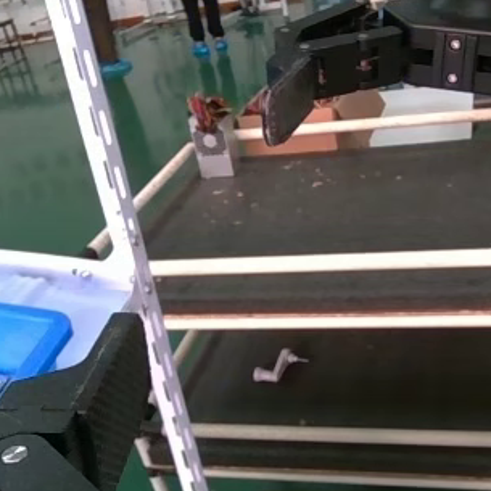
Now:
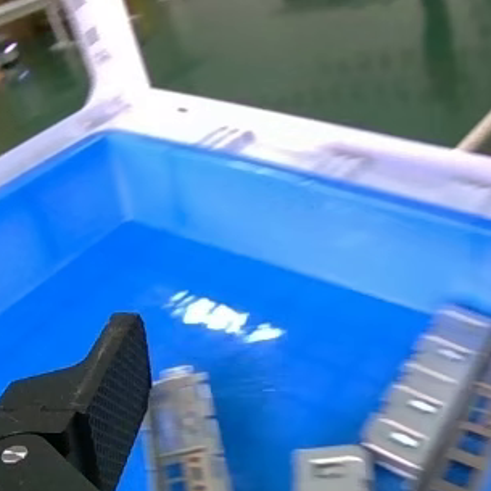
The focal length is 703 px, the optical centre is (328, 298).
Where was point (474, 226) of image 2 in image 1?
out of view
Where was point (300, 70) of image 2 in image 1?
out of view
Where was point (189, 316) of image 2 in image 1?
out of view
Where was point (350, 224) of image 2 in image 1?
out of view
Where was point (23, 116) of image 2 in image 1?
out of view
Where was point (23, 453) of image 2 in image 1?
on the gripper
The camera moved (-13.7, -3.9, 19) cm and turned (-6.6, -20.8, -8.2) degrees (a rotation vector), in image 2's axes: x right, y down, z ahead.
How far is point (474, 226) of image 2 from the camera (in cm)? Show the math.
In image 1: out of view, so can't triangulate
Estimated depth ≈ 39.3 cm
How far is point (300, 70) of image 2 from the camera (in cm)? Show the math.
In image 1: out of view, so can't triangulate
Estimated depth ≈ 413.7 cm
